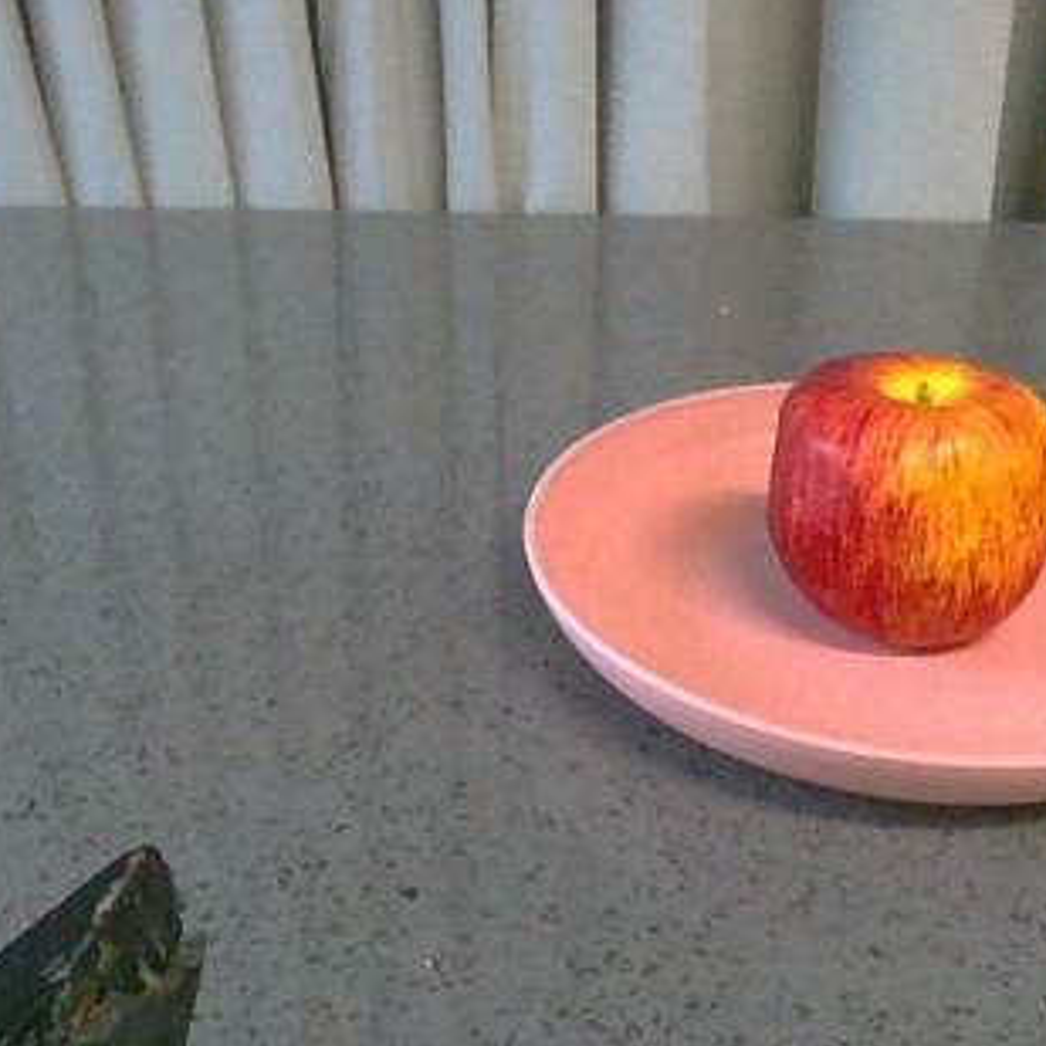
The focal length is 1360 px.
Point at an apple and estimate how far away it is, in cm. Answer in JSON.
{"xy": [915, 475], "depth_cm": 29.1}
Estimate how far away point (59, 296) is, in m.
0.590
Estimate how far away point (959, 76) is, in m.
0.683
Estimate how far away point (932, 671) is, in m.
0.326
